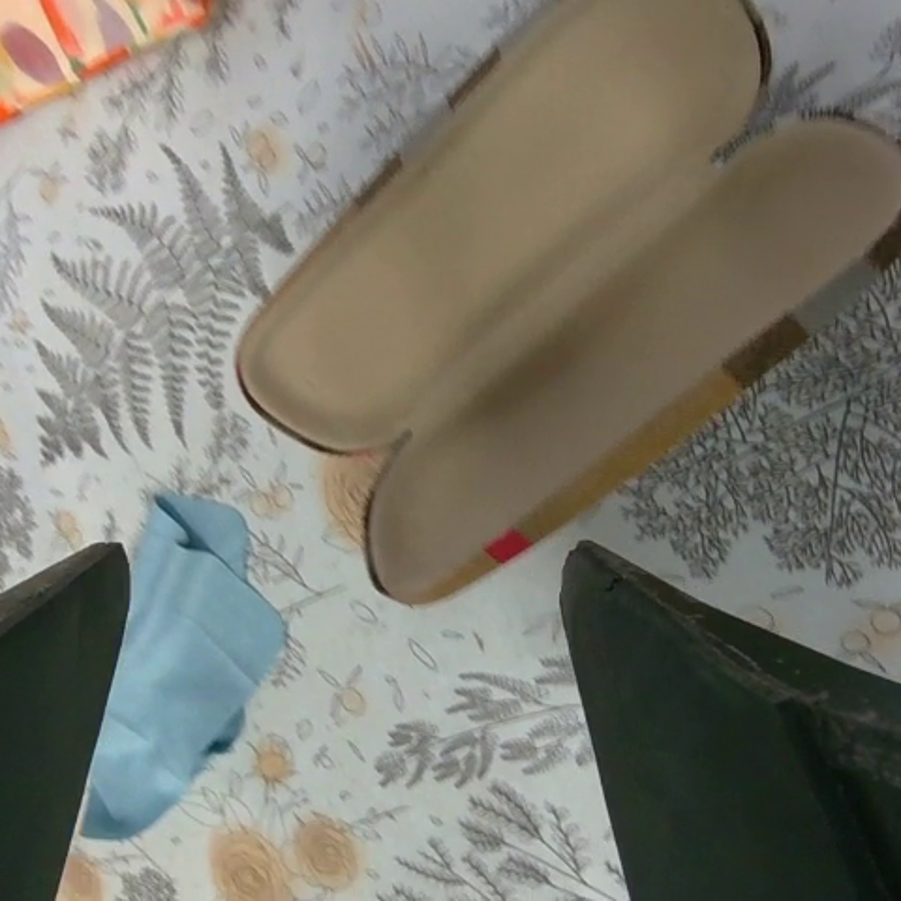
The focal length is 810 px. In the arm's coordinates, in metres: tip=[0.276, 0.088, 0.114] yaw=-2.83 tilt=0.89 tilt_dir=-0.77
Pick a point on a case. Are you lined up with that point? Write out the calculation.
Case: at (558, 282)
Going straight down, the gripper lands at: (484, 500)
Offset right in the image ≈ 0.010 m
Offset up in the image ≈ 0.058 m
Image right, in the arm's axes = (cos(yaw), sin(yaw)) = (cos(-2.83), sin(-2.83)) = (-0.952, -0.307)
Image up, in the arm's axes = (-sin(yaw), cos(yaw)) = (0.307, -0.952)
Move = offset right × image right + offset up × image up = 0.010 × (-0.952, -0.307) + 0.058 × (0.307, -0.952) = (0.008, -0.058) m
Target = tip + move = (0.276, 0.088) + (0.008, -0.058) = (0.284, 0.030) m
Length of the move = √(0.008² + (-0.058)²) = 0.059 m
Lined up (within 0.02 m)? 0.059 ≥ 0.02, so no
